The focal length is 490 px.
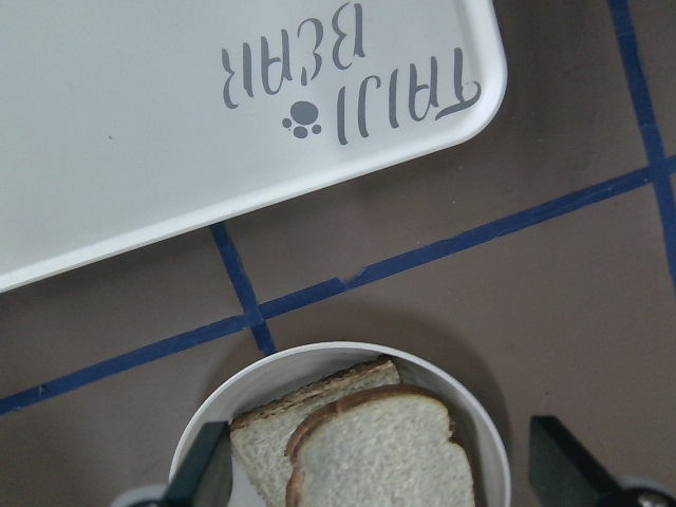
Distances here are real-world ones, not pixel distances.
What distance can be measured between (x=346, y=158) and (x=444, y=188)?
5.7 cm

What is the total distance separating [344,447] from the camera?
26.1cm

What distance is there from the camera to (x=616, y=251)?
28.4 centimetres

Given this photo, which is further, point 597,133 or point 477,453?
point 477,453

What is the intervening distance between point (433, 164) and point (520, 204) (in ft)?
0.180

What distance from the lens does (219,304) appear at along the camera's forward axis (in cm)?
28.8

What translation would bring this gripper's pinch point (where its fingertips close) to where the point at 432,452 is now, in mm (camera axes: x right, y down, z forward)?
(38, 51, 108)

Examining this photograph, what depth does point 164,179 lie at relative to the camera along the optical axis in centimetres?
27.2

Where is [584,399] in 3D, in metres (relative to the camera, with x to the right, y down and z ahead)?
(0.149, 0.093, 0.302)

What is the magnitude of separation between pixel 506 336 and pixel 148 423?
0.740 feet

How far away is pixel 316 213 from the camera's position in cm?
27.8

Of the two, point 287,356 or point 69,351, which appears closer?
point 287,356

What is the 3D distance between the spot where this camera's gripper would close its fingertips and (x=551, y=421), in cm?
5.4

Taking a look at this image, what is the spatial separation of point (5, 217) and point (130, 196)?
0.072m

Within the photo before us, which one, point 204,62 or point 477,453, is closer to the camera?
point 204,62

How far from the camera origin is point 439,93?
0.265 metres

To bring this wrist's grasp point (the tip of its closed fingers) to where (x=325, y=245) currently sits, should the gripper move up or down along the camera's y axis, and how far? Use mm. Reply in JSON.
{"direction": "up", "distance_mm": 63}

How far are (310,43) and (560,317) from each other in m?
0.212

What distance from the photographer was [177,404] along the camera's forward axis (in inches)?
11.78

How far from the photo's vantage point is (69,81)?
0.261 meters

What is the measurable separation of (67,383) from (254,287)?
13.0cm

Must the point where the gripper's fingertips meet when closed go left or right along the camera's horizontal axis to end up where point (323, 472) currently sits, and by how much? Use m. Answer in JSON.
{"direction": "left", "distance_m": 0.022}

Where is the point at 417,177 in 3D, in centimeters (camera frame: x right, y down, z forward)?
(4.1, -4.1, 27.5)

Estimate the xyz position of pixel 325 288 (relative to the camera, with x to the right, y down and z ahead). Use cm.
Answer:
(-1.1, 2.3, 28.6)

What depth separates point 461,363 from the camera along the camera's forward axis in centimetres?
29.7
